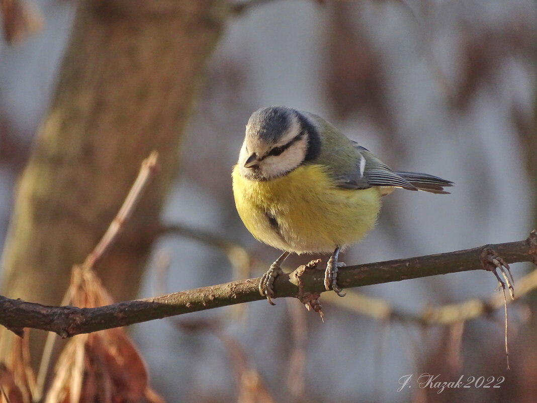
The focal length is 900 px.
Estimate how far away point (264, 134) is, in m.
0.386
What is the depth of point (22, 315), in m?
0.310
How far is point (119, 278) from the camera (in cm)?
47.6
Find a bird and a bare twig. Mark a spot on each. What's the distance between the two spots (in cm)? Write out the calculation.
Bird: pixel (312, 188), depth ~ 38.4 cm
Bare twig: pixel (124, 209), depth ~ 35.6 cm
Difference in the image plane ~ 7.6 cm
Depth difference = 38.4 - 35.6 = 2.8 cm
Total distance = sqrt(difference in the image plane**2 + depth difference**2) = sqrt(7.6**2 + 2.8**2) = 8.1 cm
